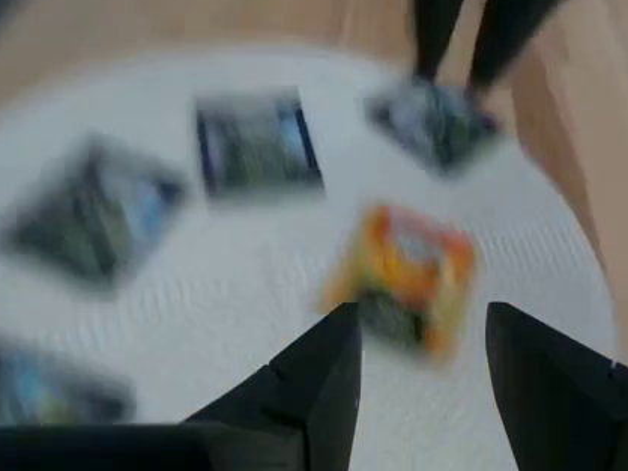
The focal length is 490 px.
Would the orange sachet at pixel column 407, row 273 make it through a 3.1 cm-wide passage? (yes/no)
No
